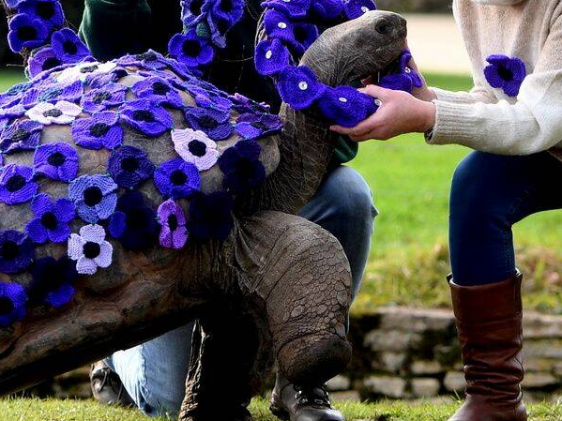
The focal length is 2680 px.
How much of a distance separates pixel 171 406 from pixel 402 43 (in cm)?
193

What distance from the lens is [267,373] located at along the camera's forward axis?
7195 millimetres

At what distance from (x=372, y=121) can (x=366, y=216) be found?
161 centimetres

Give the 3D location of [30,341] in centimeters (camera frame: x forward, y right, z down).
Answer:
(660, -62, 32)

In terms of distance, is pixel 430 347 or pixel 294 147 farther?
pixel 430 347

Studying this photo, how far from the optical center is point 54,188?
258 inches

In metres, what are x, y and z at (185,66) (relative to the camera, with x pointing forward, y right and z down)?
(7.48, -0.27, -0.40)

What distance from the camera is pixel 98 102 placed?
22.6 ft

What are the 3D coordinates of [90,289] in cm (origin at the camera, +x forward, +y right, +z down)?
(660, -47, 19)

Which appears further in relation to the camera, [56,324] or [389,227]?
[389,227]

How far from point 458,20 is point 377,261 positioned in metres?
3.98

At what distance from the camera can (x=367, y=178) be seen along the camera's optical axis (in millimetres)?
16575

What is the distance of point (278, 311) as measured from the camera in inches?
265

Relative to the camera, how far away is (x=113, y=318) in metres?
6.63

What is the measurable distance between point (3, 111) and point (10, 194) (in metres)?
0.52

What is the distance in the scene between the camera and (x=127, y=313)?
6661 mm

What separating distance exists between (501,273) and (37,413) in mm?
1756

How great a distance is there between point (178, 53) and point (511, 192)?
1.03m

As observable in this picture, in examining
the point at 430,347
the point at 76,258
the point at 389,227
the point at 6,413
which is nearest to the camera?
the point at 76,258

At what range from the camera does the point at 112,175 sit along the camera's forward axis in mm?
6584

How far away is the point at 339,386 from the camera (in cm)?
1090

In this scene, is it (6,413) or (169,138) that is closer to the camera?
(169,138)

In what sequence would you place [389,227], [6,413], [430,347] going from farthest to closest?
1. [389,227]
2. [430,347]
3. [6,413]
